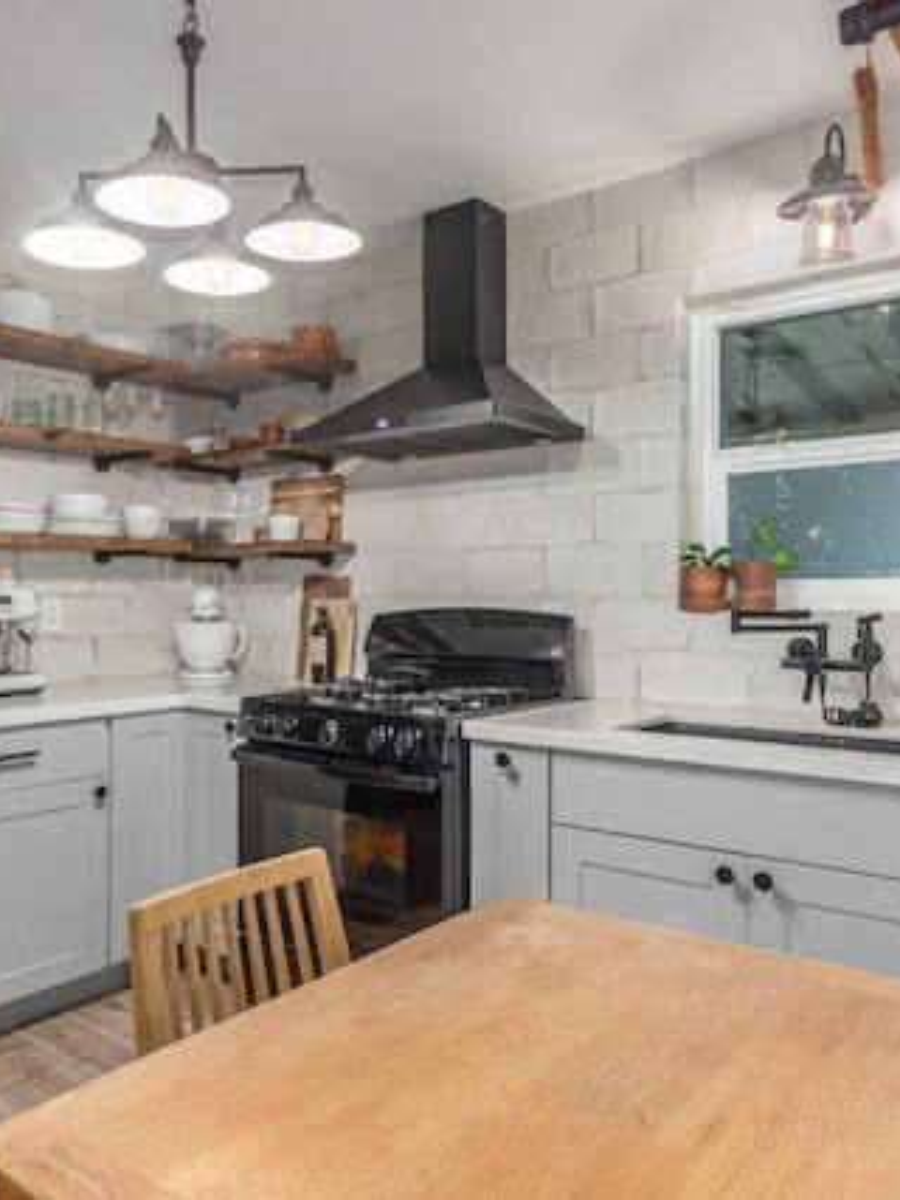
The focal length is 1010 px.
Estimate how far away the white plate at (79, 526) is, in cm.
341.6
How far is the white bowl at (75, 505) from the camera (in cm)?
338.5
